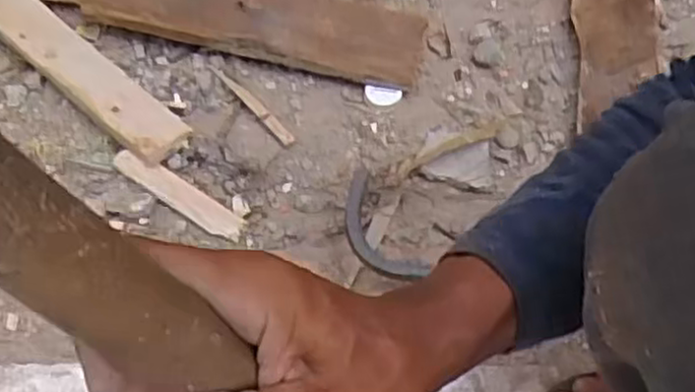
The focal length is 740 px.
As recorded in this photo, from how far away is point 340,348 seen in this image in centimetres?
24.1

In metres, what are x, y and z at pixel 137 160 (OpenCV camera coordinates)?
(-0.208, -0.036, 0.730)

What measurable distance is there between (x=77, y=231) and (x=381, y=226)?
528 millimetres

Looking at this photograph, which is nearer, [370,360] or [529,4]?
[370,360]

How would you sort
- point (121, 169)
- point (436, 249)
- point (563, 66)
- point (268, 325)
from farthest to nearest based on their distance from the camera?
point (563, 66) → point (121, 169) → point (436, 249) → point (268, 325)

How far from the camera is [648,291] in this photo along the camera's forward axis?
0.699ft

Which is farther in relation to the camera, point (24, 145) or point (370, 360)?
point (24, 145)

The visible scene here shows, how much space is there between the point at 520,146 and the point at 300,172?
0.735ft

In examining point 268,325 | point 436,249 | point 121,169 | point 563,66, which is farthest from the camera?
point 563,66

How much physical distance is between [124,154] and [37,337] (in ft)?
0.681

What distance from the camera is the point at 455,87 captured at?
2.590ft

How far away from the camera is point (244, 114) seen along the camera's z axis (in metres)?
0.771

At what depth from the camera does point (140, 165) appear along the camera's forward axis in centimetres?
72.9

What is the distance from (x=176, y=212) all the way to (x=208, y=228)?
0.129 feet

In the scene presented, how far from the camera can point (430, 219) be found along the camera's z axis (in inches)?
27.66

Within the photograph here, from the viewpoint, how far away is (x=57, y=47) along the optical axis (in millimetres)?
796

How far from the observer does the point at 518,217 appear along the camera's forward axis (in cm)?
31.6

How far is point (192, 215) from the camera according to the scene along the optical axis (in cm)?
70.1

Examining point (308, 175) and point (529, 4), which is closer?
point (308, 175)

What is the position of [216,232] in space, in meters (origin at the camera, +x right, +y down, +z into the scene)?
(-0.123, 0.034, 0.687)

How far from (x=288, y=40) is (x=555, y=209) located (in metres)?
0.511

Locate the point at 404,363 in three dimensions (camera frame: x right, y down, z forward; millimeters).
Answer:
(20, 59, 257)
